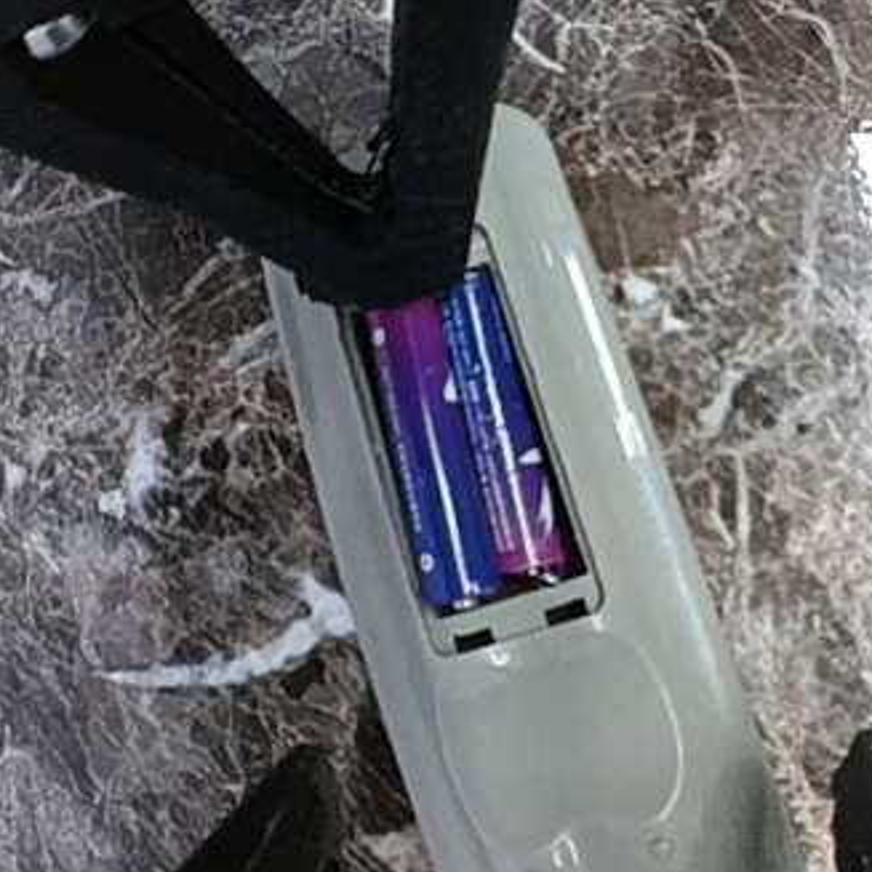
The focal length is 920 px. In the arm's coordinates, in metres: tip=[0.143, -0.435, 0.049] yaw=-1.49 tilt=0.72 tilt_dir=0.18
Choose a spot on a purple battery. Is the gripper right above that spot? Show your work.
Purple battery: at (460, 572)
Going straight down, the gripper lands at: (601, 762)
Error right in the picture ≈ -0.018 m
Error up in the picture ≈ 0.025 m
Picture right, in the arm's axes = (cos(yaw), sin(yaw)) = (cos(-1.49), sin(-1.49)) = (0.081, -0.997)
Picture up, in the arm's axes = (-sin(yaw), cos(yaw)) = (0.997, 0.081)
Move = error right × picture right + error up × picture up = -0.018 × (0.081, -0.997) + 0.025 × (0.997, 0.081) = (0.023, 0.020) m
Goal = tip + move = (0.143, -0.435) + (0.023, 0.020) = (0.166, -0.415) m
Length of the move = √(0.023² + 0.020²) = 0.030 m
Lined up (within 0.02 m)? 0.030 ≥ 0.02, so no
